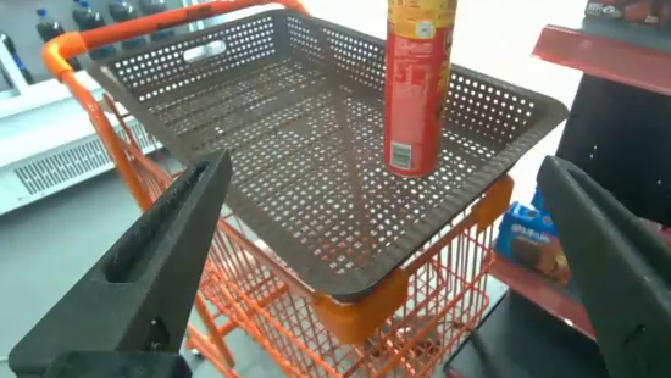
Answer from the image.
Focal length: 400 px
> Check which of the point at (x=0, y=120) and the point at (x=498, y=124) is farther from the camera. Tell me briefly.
The point at (x=0, y=120), I'd say.
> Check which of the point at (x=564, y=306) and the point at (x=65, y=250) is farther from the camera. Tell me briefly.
The point at (x=65, y=250), I'd say.
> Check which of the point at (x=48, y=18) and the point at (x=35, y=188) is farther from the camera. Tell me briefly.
The point at (x=35, y=188), I'd say.
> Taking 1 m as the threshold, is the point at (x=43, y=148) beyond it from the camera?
Yes.
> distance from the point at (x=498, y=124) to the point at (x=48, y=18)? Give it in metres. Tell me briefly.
Somewhere around 1.55 m.
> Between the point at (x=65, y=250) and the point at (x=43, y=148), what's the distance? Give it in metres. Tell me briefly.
About 0.38 m, straight-line.
